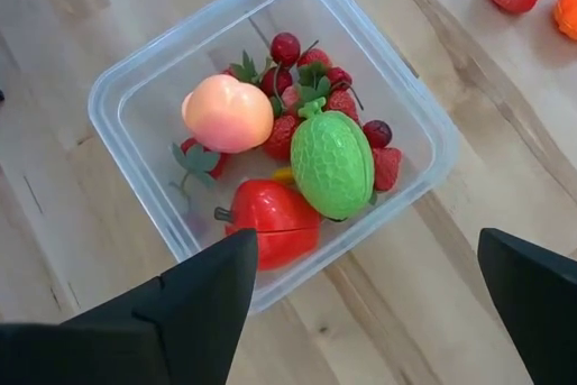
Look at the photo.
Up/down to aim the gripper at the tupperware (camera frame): up
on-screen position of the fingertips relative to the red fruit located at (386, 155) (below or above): below
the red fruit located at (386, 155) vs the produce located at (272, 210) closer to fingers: produce
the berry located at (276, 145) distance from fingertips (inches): 6
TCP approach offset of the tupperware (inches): 9
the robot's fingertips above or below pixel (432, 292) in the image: above
